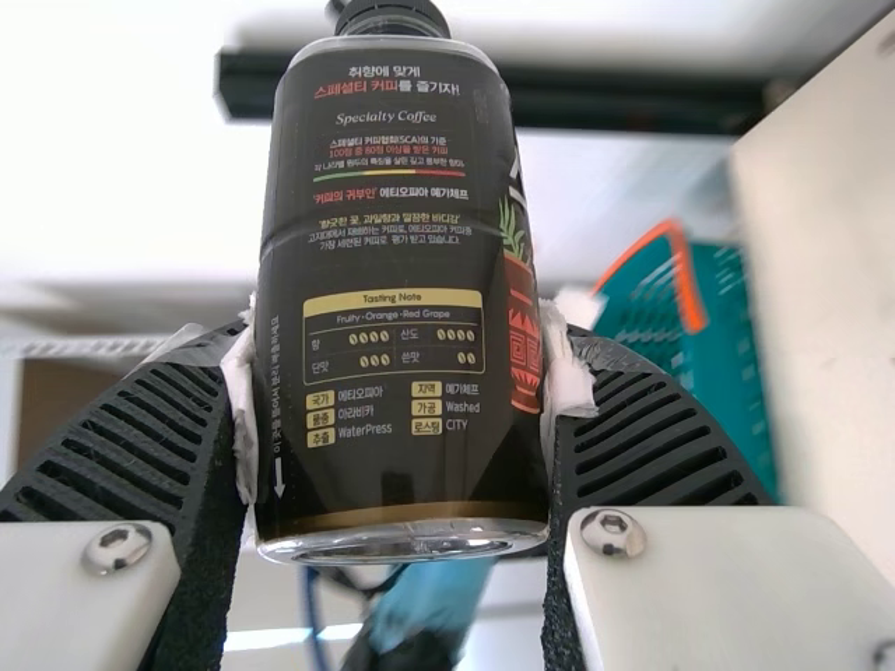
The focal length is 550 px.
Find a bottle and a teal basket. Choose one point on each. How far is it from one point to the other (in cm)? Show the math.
Bottle: at (399, 366), depth ≈ 9.0 cm
Teal basket: at (669, 322), depth ≈ 65.8 cm
Gap in the image plane ≈ 27.4 cm
Depth gap = 65.8 - 9.0 = 56.8 cm
Distance = √(gap in the image plane² + depth gap²) = √(27.4² + 56.8²) = 63.1 cm
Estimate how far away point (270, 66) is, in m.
0.419
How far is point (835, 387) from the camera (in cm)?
40.2
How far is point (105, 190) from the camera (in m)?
0.676
